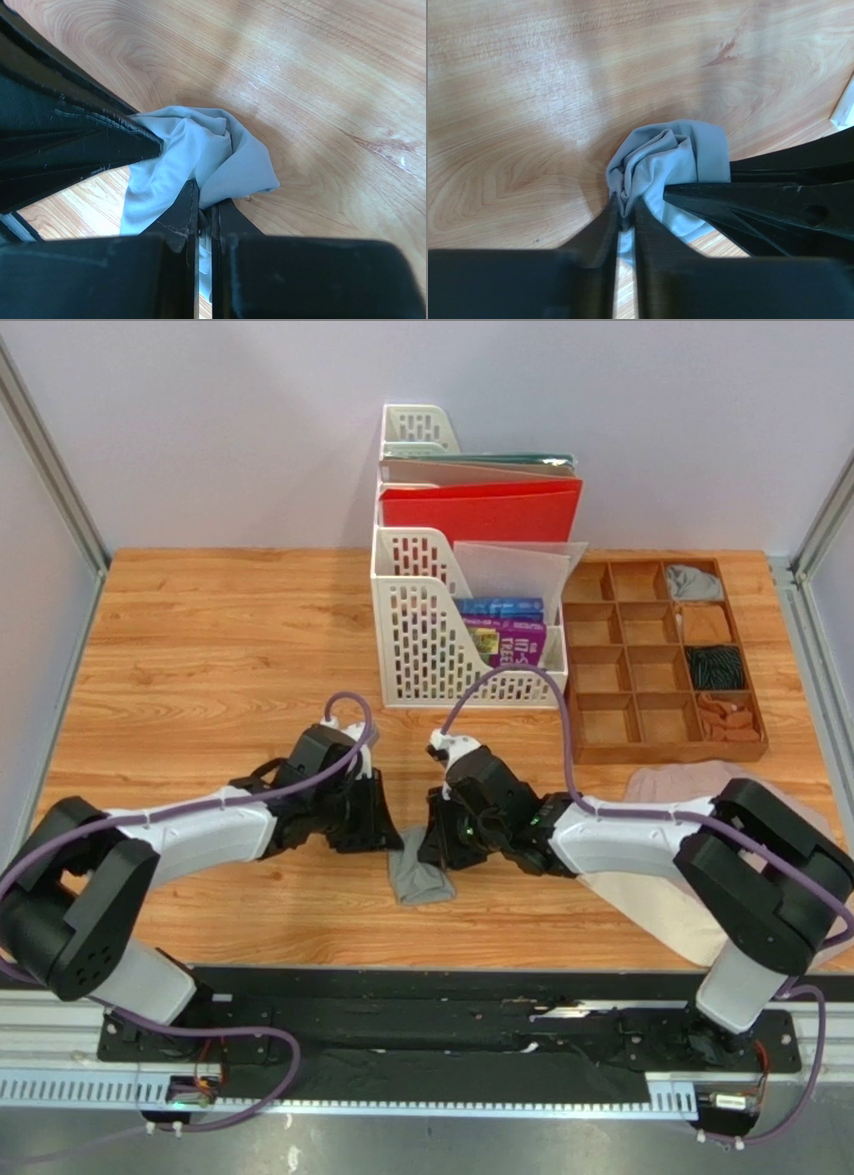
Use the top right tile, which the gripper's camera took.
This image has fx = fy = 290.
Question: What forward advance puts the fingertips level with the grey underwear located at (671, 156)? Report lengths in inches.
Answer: About 0.5 in, forward only.

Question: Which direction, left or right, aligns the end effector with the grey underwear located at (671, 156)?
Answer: For the grey underwear located at (671, 156), it's right.

